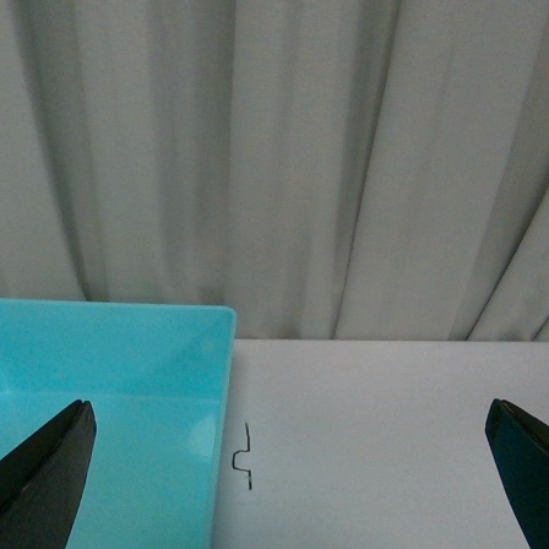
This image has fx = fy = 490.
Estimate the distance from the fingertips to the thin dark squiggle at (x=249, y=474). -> 32.0 centimetres in a straight line.
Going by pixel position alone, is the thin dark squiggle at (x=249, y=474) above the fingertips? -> No.
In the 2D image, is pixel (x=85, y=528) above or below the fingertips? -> Pixel (x=85, y=528) appears below the fingertips in the 2D image.
